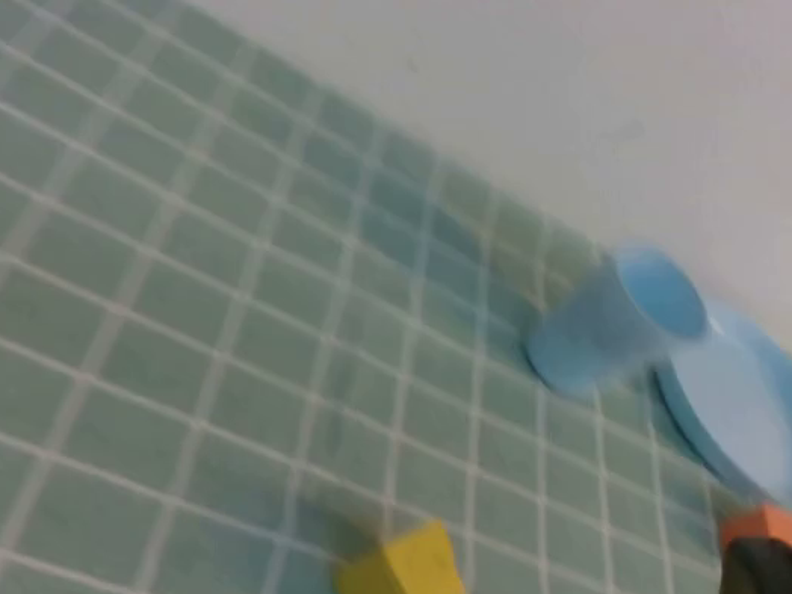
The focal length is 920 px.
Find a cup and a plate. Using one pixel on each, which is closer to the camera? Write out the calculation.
Cup: at (638, 307), depth ≈ 49.9 cm
Plate: at (741, 404), depth ≈ 67.8 cm
Compare the depths: 49.9 < 67.8
Closer: cup
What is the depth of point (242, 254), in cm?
46.6
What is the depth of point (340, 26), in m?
0.556
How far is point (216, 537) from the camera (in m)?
0.366
